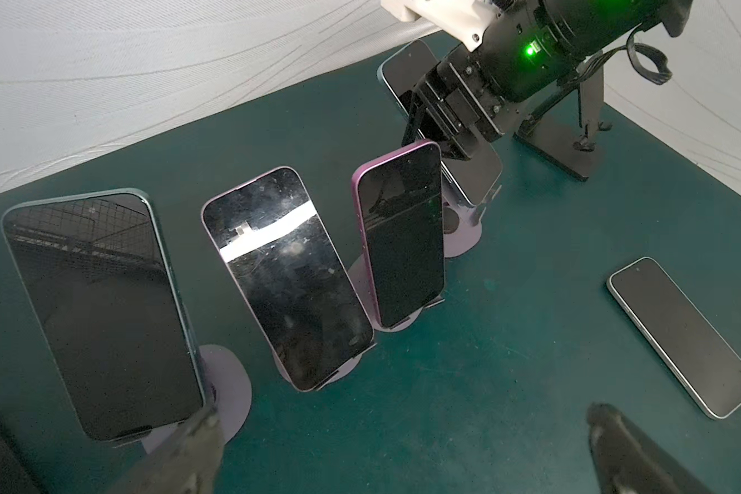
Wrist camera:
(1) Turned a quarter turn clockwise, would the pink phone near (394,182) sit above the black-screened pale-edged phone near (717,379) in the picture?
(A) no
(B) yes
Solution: B
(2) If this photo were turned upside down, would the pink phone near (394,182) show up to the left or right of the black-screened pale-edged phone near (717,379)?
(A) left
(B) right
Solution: B
